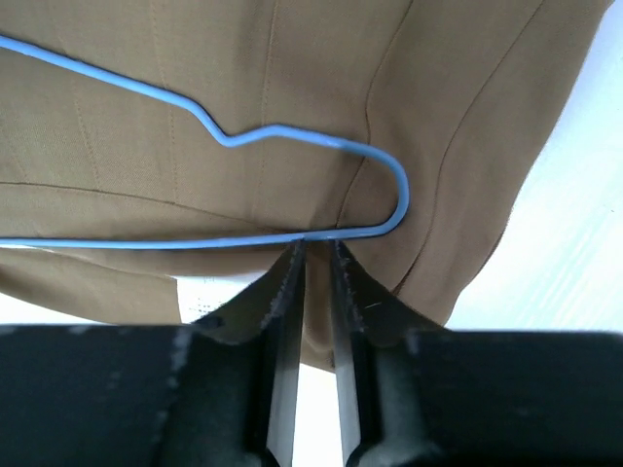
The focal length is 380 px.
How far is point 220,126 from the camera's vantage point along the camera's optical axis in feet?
0.569

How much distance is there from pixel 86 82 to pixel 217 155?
65mm

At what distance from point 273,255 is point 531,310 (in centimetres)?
13.1

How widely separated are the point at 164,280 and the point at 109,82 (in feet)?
0.336

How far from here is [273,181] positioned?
0.175 m

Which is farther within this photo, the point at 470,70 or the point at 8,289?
the point at 8,289

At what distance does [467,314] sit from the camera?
0.199 m

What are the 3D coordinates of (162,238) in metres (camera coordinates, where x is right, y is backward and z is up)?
(-0.082, -0.196, -0.005)

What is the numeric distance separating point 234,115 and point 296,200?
1.84 inches

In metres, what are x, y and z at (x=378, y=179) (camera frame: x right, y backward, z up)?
(0.026, -0.179, 0.023)

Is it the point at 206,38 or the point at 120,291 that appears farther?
the point at 120,291

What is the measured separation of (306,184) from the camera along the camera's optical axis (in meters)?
0.174

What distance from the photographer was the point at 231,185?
178 millimetres

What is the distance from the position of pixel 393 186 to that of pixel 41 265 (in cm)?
20.2

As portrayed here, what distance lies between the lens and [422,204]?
179mm

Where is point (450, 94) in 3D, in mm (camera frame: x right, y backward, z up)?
(54, -163, 57)

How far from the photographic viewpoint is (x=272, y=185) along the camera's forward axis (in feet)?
0.575

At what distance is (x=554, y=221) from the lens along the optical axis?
0.572 ft

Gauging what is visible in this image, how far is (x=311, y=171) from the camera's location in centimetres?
17.4

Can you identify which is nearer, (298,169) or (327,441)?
(298,169)

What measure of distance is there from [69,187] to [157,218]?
0.045 m
